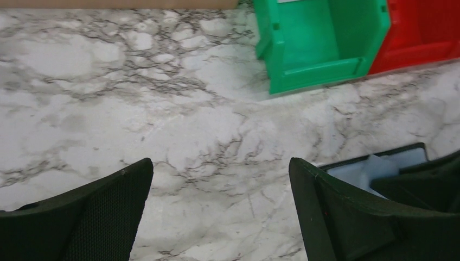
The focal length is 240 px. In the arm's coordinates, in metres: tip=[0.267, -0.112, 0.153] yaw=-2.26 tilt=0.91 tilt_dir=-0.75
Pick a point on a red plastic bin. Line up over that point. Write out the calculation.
Red plastic bin: pixel (417, 48)
Going straight down, the gripper lands at: (216, 151)
Gap right in the image ≈ 0.230 m
Gap up in the image ≈ 0.120 m
Image right, in the arm's axes = (cos(yaw), sin(yaw)) = (cos(-2.26), sin(-2.26)) = (-0.636, -0.772)
Image up, in the arm's axes = (-sin(yaw), cos(yaw)) = (0.772, -0.636)
Move = gap right × image right + gap up × image up = 0.230 × (-0.636, -0.772) + 0.120 × (0.772, -0.636) = (-0.054, -0.254) m
Target = tip + move = (0.267, -0.112) + (-0.054, -0.254) = (0.213, -0.366) m
Distance to move = √((-0.054)² + (-0.254)²) = 0.260 m
Lined up already (within 0.02 m)? 0.260 ≥ 0.02, so no
